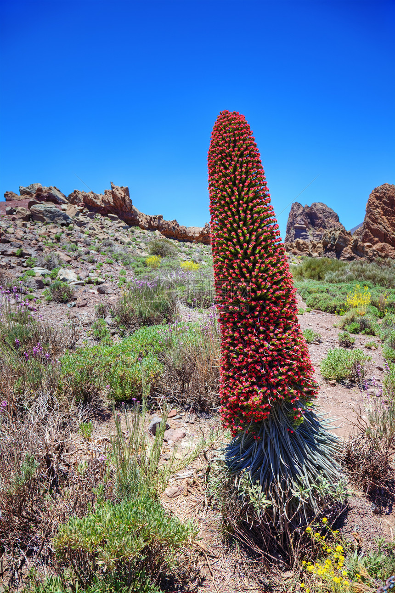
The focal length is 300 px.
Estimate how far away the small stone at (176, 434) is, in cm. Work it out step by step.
Edge pixels: (163, 434), (185, 435)
Physical size ~ 29.4 cm
Size in pixels = sqrt((185 - 163)**2 + (435 - 434)**2) = 22 px
Distance = focal length * physical size / size in pixels = 300 * 29.4 / 22 = 400.9 cm
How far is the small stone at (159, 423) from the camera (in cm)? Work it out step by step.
Edge pixels: (153, 417), (169, 428)
Physical size ~ 26.4 cm
Size in pixels = sqrt((169 - 153)**2 + (428 - 417)**2) = 19 px
Distance = focal length * physical size / size in pixels = 300 * 26.4 / 19 = 416.8 cm
